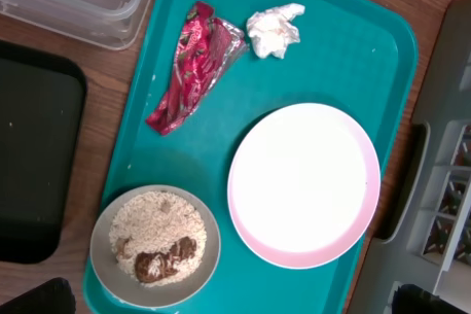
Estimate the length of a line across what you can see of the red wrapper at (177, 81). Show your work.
True span ≈ 12.5 cm
Edge pixels: (146, 122), (225, 21)
Apparent span = √((225 − 146)² + (122 − 21)²) = 128 px
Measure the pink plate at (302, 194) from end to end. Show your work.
True span ≈ 18.8 cm
Edge pixels: (266, 260), (340, 111)
Apparent span = √((340 − 266)² + (260 − 111)²) = 166 px
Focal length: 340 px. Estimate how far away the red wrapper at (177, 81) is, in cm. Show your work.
Distance from the camera = focal length × true span / apparent span = 340 × 12.5 / 128 = 33.2 cm
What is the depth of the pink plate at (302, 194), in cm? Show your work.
Distance from the camera = focal length × true span / apparent span = 340 × 18.8 / 166 = 38.5 cm
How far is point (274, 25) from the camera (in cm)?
33.5
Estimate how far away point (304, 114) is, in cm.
37.1
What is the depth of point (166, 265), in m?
0.337
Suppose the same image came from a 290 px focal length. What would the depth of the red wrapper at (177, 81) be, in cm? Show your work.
Distance from the camera = focal length × true span / apparent span = 290 × 12.5 / 128 = 28.3 cm
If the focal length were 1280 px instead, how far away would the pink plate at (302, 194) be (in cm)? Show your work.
Distance from the camera = focal length × true span / apparent span = 1280 × 18.8 / 166 = 145.0 cm
